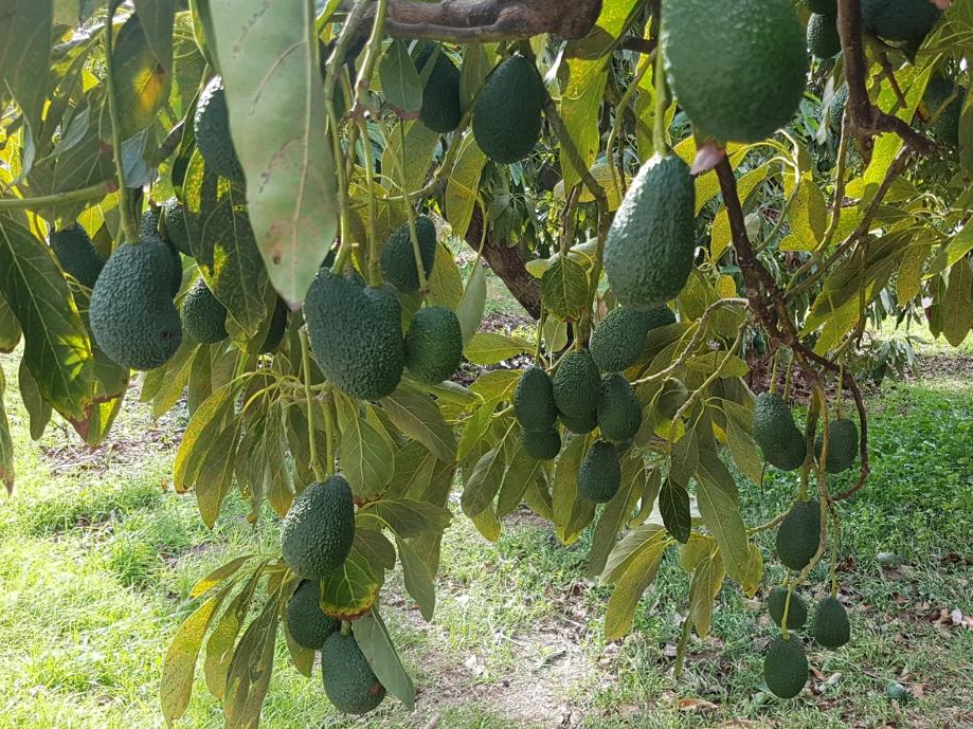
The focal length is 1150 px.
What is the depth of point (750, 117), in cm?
57.4
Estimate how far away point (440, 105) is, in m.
1.134
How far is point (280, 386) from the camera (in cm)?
135.7
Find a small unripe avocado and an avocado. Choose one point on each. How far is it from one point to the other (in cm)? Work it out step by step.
Small unripe avocado: at (653, 235), depth ≈ 66.0 cm
Avocado: at (731, 26), depth ≈ 57.1 cm
Offset across the image ≈ 10.3 cm
Depth offset = 66.0 − 57.1 = 8.9 cm
Straight-line distance = √(offset across the image² + depth offset²) = √(10.3² + 8.9²) = 13.6 cm
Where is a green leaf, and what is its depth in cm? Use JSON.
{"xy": [42, 314], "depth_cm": 94.6}
